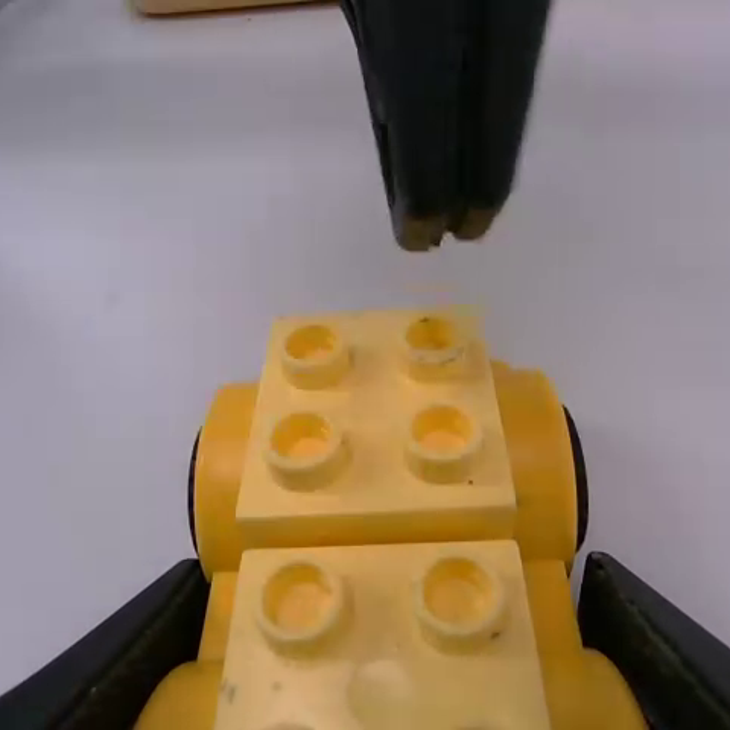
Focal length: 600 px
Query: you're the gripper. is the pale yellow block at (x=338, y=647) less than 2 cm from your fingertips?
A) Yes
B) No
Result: B
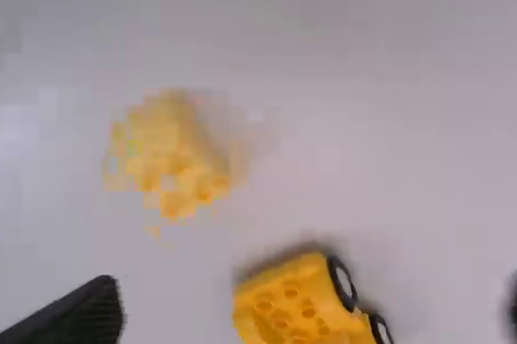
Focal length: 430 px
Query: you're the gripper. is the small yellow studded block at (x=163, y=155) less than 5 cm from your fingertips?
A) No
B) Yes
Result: A
